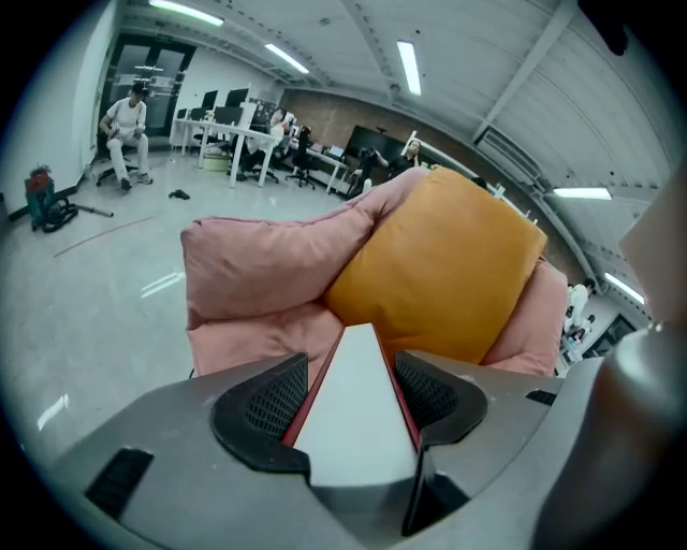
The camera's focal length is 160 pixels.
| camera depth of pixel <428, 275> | 28.4 centimetres |
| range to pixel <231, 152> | 195.7 centimetres |
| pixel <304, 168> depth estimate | 287.5 centimetres |
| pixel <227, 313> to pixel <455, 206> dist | 48.6 centimetres |
